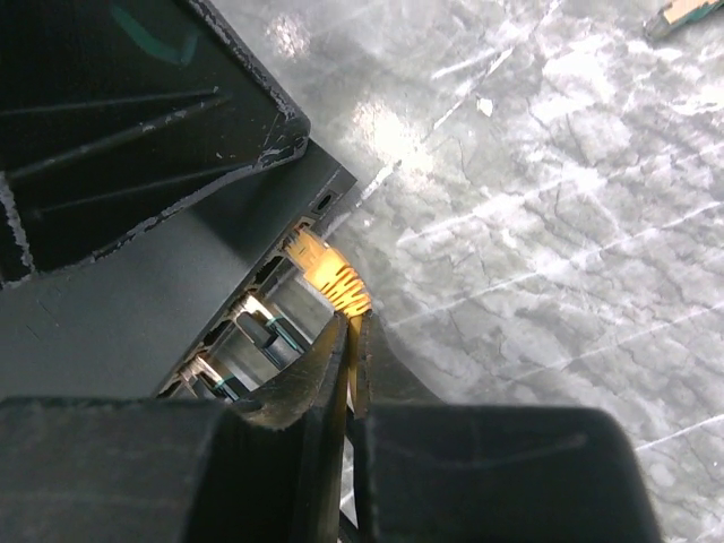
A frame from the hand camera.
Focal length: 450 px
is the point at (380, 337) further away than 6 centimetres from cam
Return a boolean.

True

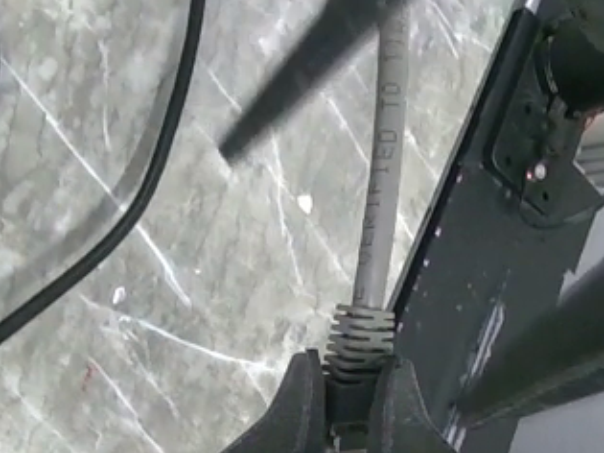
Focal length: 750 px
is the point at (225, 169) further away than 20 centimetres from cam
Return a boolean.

True

